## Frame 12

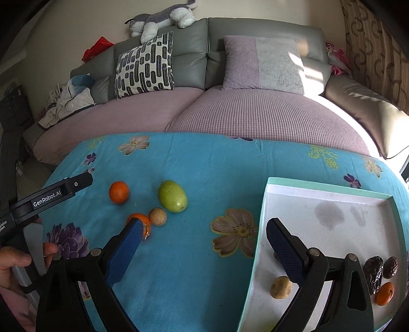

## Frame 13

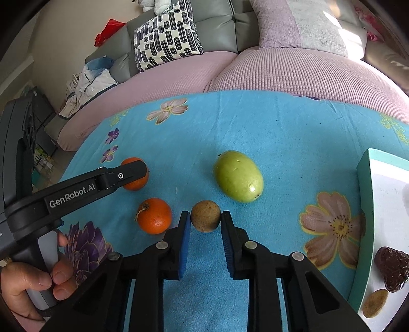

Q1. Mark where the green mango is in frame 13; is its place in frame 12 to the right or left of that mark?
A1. Left

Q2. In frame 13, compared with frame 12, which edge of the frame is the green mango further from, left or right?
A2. Left

